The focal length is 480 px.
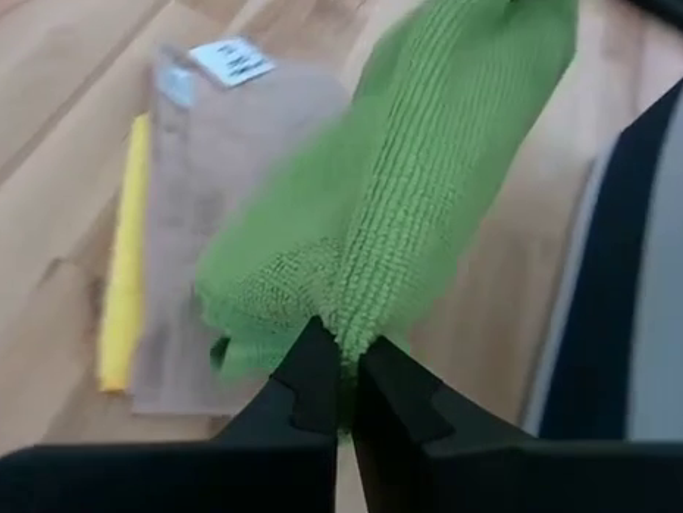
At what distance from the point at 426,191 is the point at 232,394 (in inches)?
6.60

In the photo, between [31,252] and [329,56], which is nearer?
[31,252]

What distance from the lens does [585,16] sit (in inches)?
20.55

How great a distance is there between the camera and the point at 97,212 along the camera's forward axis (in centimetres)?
24.6

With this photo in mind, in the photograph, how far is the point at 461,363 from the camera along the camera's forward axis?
0.975 feet

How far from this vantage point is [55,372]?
20.9 cm

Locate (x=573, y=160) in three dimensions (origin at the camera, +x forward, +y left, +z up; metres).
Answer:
(0.417, -0.192, 0.080)

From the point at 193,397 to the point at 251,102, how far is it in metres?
0.194

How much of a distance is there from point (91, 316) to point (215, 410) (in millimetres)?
77

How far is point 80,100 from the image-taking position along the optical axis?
0.268 m

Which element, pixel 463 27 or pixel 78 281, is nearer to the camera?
pixel 463 27

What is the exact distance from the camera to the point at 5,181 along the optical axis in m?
0.233

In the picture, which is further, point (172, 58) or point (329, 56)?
point (329, 56)

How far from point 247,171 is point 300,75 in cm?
9.5

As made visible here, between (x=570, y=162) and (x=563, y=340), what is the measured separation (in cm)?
16.9

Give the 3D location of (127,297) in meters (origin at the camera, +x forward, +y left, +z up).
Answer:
(0.235, 0.110, -0.021)

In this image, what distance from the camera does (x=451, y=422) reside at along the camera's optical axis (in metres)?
0.065

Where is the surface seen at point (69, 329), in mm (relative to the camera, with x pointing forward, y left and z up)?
(219, 132, -36)

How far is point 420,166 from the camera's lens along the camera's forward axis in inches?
4.50

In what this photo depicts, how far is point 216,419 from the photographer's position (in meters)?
0.229

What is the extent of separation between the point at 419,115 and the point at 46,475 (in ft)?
0.349

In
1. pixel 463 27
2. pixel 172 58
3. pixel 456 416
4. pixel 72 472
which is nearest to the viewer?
pixel 72 472

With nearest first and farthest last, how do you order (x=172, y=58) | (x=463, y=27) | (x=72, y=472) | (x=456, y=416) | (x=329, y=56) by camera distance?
(x=72, y=472) → (x=456, y=416) → (x=463, y=27) → (x=172, y=58) → (x=329, y=56)
